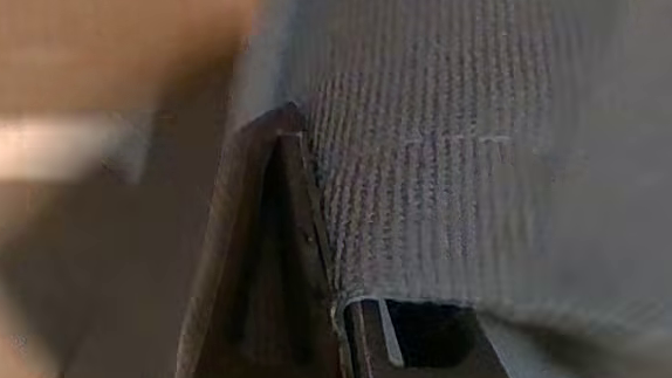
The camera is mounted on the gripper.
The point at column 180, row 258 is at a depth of 320 mm.
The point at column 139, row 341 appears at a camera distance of 309 mm.
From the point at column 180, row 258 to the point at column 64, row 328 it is 55 mm.
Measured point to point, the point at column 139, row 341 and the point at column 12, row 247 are 65 mm apart.
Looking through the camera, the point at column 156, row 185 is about 324 mm away.
